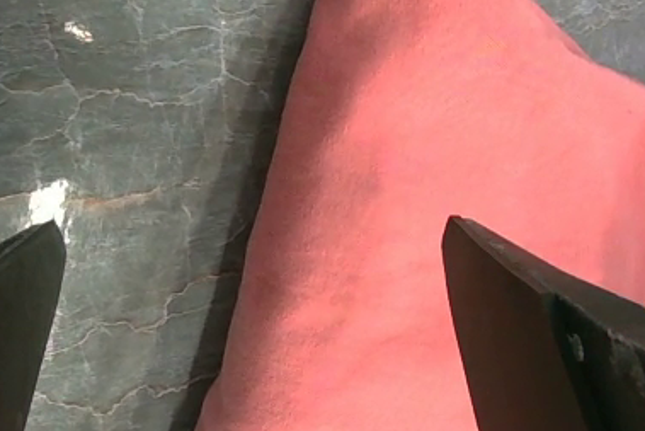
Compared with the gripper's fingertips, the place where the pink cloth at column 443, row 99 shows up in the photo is higher.
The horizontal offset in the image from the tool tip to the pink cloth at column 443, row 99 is 55 mm to the right.
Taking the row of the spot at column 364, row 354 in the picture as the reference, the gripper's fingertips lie above it.
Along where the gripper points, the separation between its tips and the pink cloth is 52 mm.
